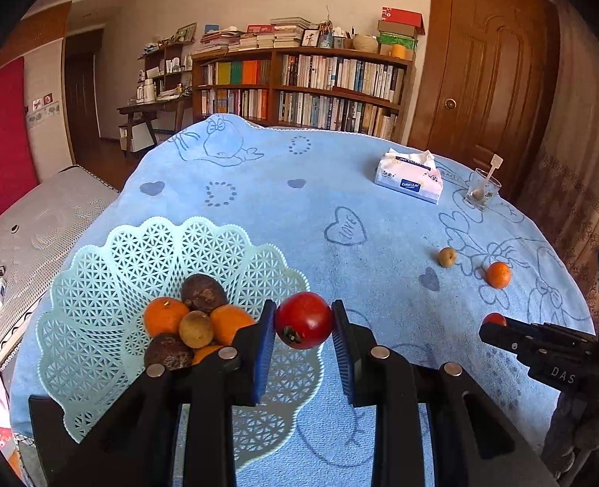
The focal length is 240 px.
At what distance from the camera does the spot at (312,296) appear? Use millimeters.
Approximately 115 mm.

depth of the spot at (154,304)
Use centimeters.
It's 15.5 cm away.

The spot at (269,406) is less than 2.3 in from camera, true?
No.

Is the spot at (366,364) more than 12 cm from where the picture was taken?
No.

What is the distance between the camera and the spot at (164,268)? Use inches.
It's 8.2 in away.

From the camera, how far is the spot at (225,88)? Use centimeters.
The depth is 151.6 cm.

